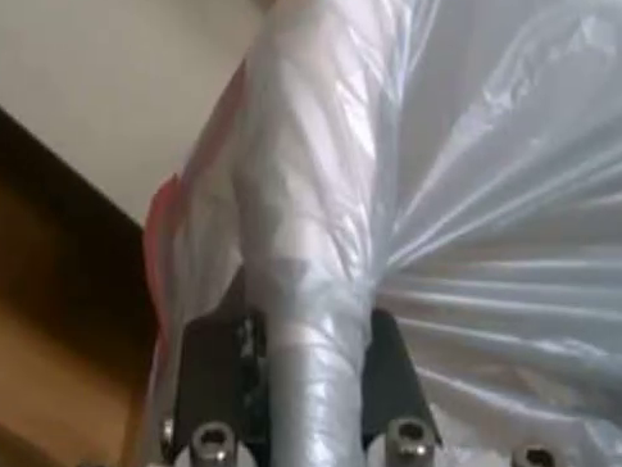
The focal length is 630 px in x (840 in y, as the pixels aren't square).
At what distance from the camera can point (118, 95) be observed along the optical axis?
0.342 m

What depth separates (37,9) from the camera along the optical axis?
0.316 metres

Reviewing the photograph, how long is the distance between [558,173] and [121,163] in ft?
0.855

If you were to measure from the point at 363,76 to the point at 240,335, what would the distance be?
4.7 cm

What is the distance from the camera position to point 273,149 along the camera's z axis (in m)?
0.124

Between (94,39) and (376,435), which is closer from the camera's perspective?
(376,435)

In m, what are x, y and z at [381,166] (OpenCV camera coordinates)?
(0.014, -0.010, 0.129)

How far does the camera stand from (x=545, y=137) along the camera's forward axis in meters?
0.172

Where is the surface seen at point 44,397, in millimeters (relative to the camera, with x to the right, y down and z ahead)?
(-239, 111, 531)

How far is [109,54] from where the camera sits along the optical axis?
330 millimetres

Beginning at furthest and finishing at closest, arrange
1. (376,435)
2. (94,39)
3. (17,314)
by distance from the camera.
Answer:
(17,314) → (94,39) → (376,435)

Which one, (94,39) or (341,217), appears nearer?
(341,217)

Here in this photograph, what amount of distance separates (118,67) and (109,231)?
37.2 centimetres

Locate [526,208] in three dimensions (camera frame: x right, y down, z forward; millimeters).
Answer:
(57, -5, 176)

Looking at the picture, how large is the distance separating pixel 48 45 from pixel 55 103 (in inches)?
1.07

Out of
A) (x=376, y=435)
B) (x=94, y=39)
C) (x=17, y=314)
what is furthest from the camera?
(x=17, y=314)

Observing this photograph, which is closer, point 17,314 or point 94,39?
point 94,39

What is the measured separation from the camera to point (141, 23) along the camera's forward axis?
322 mm

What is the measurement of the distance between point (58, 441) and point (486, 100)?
474mm

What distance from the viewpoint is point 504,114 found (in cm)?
16.8

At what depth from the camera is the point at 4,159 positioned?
0.612 m

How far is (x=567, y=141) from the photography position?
0.571 feet

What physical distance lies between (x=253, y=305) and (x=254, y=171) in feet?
0.067
